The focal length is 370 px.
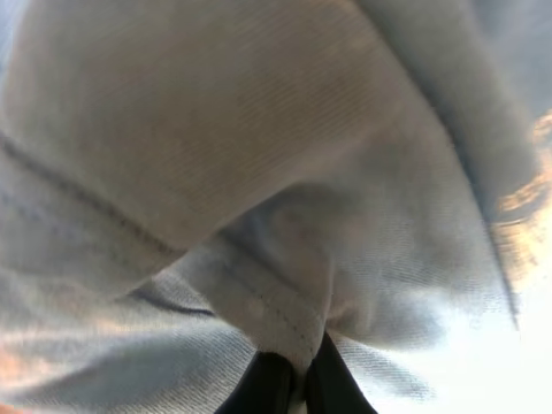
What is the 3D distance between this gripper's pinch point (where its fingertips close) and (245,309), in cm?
1.6

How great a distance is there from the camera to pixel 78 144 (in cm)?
8.5

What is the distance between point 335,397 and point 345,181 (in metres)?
0.048

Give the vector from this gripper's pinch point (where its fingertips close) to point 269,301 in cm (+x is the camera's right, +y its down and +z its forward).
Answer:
(-0.7, -0.9, 0.3)

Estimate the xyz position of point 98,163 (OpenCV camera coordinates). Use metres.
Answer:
(-0.040, -0.010, 0.087)

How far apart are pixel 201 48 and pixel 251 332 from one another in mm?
70

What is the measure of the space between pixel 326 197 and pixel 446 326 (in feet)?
0.175

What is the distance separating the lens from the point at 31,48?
0.079m

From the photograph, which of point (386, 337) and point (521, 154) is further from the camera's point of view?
point (386, 337)

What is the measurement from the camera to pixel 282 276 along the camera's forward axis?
0.097m

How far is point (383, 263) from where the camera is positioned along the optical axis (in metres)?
0.096

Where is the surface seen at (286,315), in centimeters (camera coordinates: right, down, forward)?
(0.3, 2.8, 9.7)

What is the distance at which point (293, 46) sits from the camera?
76mm

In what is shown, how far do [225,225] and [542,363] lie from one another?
109 mm

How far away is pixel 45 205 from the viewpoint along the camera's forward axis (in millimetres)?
91

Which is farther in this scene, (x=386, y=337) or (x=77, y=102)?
(x=386, y=337)

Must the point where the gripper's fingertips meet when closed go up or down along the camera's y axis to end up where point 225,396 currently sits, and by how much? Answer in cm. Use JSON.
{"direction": "down", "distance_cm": 2.3}

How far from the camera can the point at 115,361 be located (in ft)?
0.386

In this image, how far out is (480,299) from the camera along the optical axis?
0.326 feet

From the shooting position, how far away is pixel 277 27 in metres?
0.074

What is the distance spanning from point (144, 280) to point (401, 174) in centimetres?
7.0

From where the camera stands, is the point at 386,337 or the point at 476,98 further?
the point at 386,337

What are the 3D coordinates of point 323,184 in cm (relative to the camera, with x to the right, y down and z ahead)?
(1.2, -0.5, 9.0)

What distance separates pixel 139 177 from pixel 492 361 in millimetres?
115

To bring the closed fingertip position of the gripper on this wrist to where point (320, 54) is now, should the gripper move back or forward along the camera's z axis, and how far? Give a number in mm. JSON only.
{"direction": "back", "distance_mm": 19}
